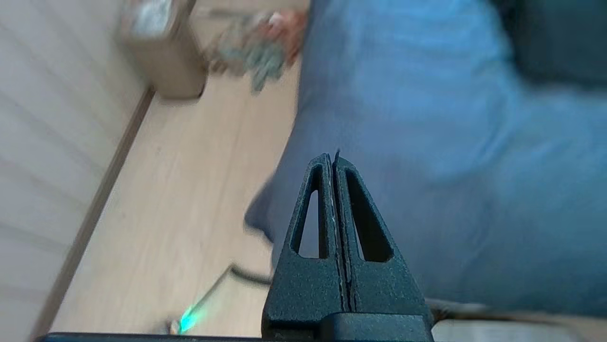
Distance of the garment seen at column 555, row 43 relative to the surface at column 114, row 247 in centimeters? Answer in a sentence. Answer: The actual distance between the surface at column 114, row 247 and the garment seen at column 555, row 43 is close to 125.5 centimetres.
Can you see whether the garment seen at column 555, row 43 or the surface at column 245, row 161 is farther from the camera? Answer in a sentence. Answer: Out of the garment seen at column 555, row 43 and the surface at column 245, row 161, the one further from the camera is the surface at column 245, row 161.
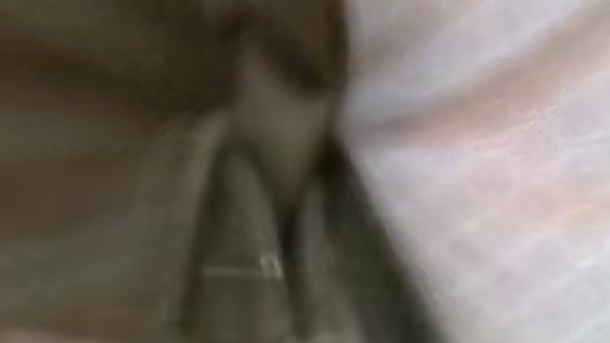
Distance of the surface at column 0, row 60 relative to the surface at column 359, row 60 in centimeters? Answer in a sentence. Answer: The actual distance between the surface at column 359, row 60 and the surface at column 0, row 60 is close to 7.2 centimetres.
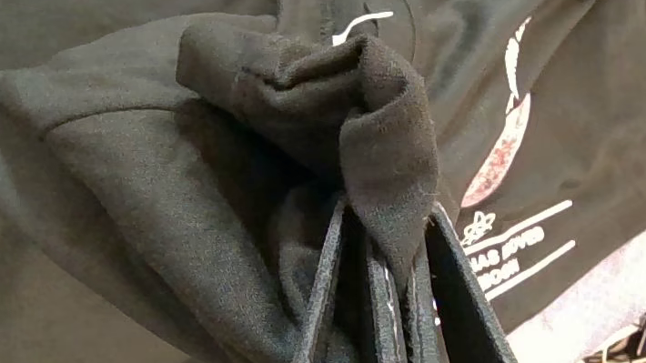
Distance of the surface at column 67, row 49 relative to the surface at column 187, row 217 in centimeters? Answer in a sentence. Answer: The actual distance between the surface at column 187, row 217 and the surface at column 67, row 49 is close to 9.6 centimetres.
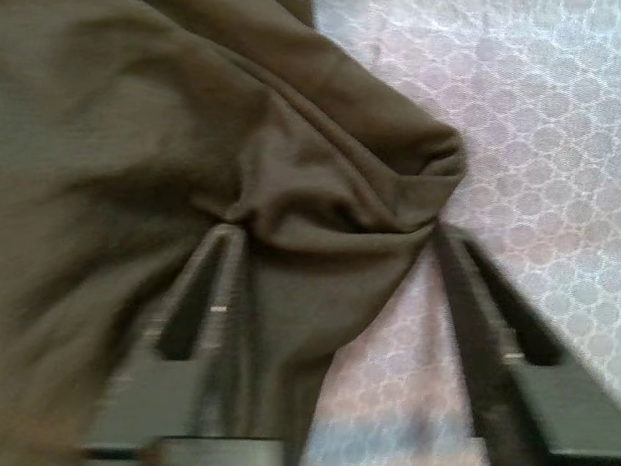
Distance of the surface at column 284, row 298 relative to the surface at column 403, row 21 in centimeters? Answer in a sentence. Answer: The actual distance between the surface at column 403, row 21 and the surface at column 284, row 298 is close to 8.1 centimetres.
